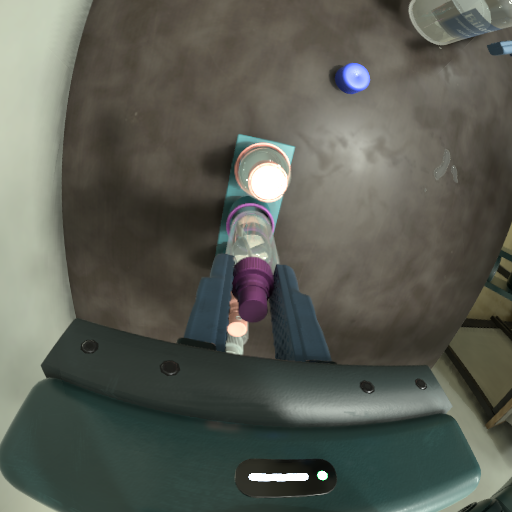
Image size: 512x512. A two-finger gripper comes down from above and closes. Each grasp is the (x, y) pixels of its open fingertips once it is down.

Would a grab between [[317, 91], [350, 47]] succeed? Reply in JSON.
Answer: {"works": false, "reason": "slips"}

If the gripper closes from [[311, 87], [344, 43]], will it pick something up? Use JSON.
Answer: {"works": false, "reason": "slips"}

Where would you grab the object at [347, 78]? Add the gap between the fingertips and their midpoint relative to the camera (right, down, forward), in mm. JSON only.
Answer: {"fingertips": [[335, 58], [362, 102]], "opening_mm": 49, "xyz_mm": [88, -165, 199]}

